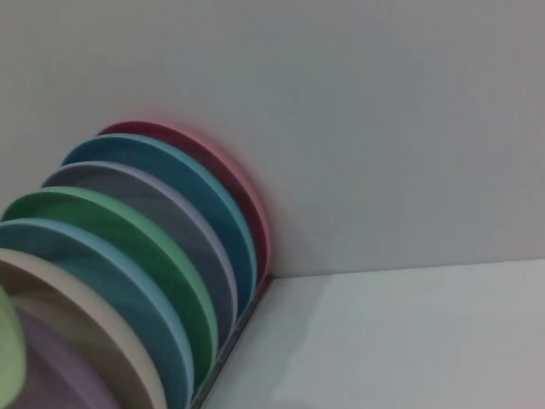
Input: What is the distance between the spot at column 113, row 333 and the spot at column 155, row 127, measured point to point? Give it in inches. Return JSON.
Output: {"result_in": 7.6}
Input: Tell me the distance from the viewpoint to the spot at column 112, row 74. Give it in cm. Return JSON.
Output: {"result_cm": 54.3}
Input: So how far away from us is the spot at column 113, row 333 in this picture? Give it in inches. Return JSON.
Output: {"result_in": 15.9}
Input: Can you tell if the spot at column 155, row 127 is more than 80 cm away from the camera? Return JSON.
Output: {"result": false}
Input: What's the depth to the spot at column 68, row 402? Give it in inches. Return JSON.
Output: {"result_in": 15.1}
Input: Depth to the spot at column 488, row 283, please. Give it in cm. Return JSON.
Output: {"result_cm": 48.2}
